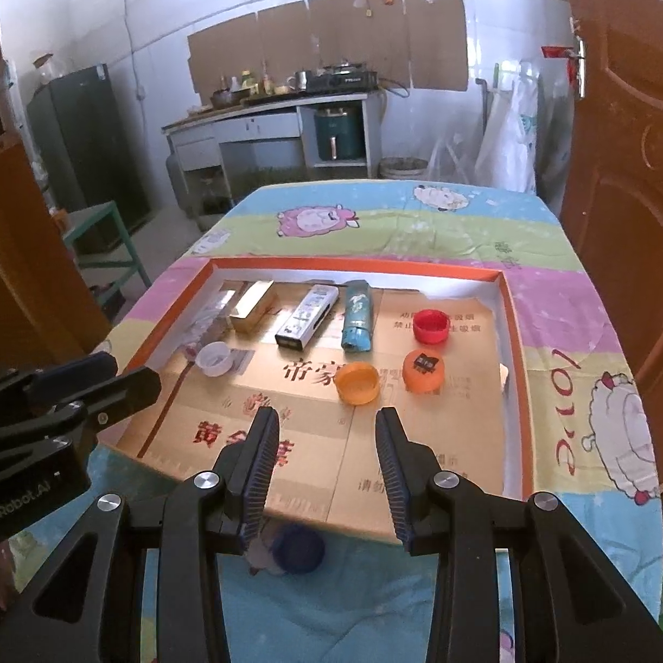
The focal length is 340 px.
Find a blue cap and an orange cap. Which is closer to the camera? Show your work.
Blue cap: at (298, 546), depth ≈ 15.8 cm
Orange cap: at (424, 365), depth ≈ 22.6 cm
Compare the depths: 15.8 < 22.6
Closer to the camera: blue cap
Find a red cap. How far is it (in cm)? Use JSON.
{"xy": [431, 323], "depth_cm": 26.8}
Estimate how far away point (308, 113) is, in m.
1.434
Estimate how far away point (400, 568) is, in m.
0.147
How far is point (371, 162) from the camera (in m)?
1.551
